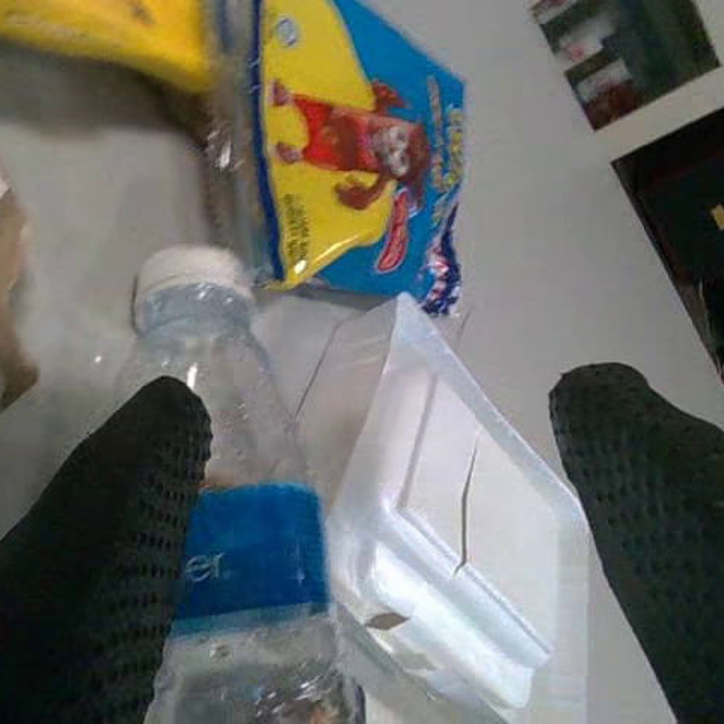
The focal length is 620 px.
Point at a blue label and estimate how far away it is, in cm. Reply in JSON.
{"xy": [255, 539], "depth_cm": 11.8}
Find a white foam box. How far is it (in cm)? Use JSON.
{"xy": [459, 536], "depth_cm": 19.2}
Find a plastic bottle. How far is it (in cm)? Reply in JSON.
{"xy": [251, 644], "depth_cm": 11.4}
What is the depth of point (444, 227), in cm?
24.4
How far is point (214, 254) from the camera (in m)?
0.154
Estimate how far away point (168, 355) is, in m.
0.141
